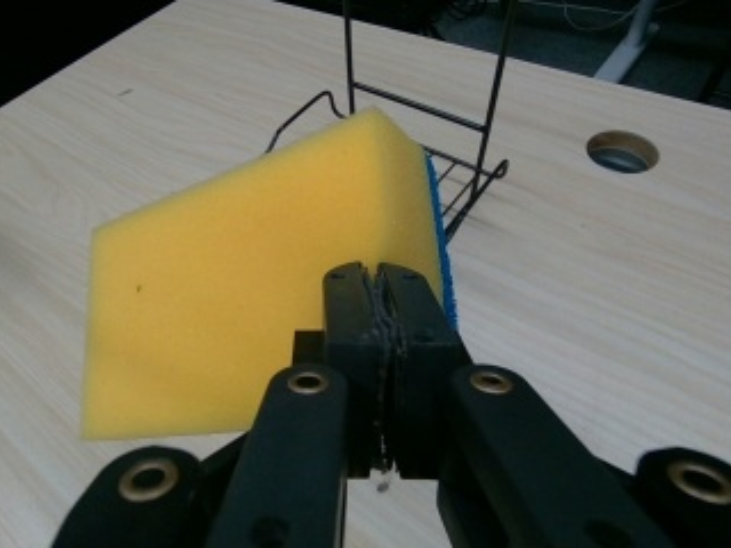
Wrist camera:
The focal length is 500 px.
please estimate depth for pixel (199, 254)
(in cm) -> 15.7 centimetres
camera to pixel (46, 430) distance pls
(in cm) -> 27.5 centimetres
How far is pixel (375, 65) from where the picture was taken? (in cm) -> 48.6 centimetres
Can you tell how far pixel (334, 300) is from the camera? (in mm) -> 91 millimetres
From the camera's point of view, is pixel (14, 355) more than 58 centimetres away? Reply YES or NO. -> NO
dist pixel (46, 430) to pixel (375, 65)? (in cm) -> 41.3 centimetres
